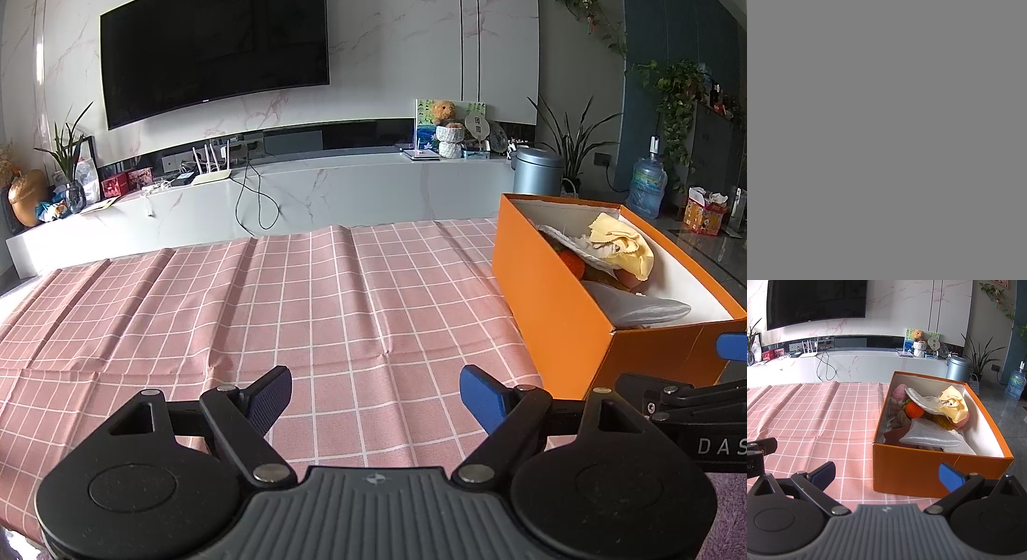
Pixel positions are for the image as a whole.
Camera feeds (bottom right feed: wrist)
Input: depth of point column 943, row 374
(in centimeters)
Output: 164.4 centimeters
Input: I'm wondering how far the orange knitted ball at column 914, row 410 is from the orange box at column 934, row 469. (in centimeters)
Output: 16.8 centimeters
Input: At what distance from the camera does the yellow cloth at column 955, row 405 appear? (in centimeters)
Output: 33.8 centimeters
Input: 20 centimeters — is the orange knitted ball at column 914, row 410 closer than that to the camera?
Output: no
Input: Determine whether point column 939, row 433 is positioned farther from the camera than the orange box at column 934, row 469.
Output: yes
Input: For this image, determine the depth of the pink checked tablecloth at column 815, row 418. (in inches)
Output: 16.7 inches
